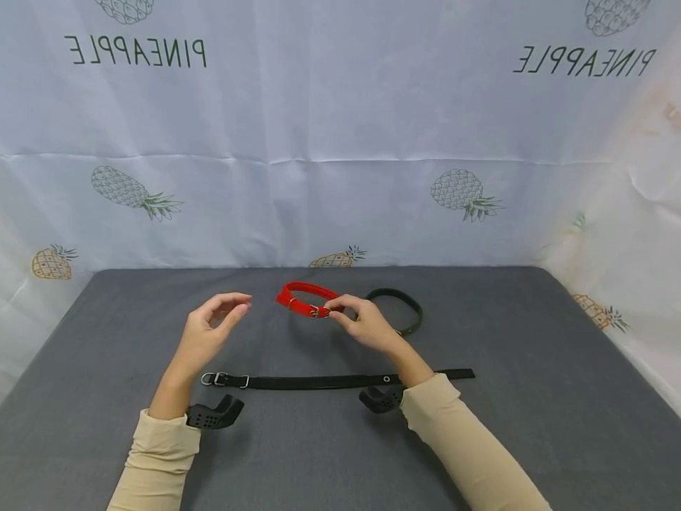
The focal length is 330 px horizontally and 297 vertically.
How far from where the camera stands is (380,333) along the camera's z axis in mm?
446

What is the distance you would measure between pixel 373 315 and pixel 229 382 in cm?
25.6

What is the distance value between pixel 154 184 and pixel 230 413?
0.441 metres

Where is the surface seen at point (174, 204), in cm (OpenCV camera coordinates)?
(-31.3, -10.8, 58.6)

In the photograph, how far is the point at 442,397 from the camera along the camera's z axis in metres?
0.394

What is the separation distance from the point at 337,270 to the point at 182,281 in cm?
33.8

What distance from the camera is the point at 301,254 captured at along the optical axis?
69.7 cm

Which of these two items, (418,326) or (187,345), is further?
(418,326)

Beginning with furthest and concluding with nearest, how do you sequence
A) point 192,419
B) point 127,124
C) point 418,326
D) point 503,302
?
1. point 503,302
2. point 418,326
3. point 127,124
4. point 192,419

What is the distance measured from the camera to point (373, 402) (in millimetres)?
430

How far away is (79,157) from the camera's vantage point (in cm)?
50.0

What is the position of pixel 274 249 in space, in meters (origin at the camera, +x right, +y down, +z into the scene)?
(-0.139, -0.015, 0.669)

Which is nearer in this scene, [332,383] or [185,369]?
[185,369]

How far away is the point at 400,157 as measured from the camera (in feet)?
1.848

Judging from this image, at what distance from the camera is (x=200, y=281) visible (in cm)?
67.5

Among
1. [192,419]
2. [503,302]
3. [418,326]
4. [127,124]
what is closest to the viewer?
[192,419]

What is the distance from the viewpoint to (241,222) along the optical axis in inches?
24.02

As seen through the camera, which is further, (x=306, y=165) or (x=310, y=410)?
(x=306, y=165)

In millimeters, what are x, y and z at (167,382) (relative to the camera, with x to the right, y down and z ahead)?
(-198, 162, 354)

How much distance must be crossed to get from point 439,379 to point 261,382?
0.861ft

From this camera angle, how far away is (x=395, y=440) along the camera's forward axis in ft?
1.527

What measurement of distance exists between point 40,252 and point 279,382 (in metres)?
0.598

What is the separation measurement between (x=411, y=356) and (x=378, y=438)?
148mm
